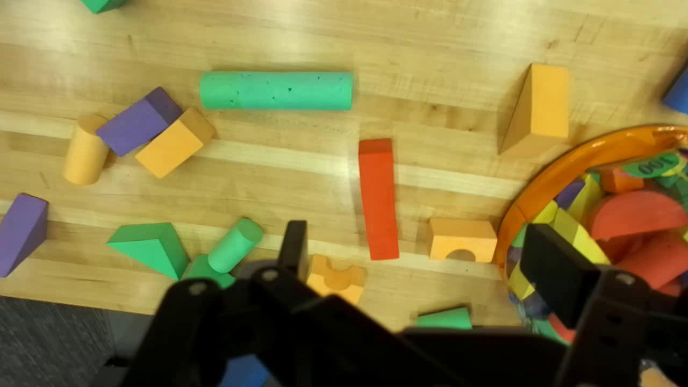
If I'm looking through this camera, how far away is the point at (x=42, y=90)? 44.3 cm
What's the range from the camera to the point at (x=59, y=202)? 52.3 cm
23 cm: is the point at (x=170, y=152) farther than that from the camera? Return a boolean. true
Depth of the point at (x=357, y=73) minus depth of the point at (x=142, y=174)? -8.4 cm
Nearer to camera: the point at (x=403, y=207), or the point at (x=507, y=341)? the point at (x=507, y=341)
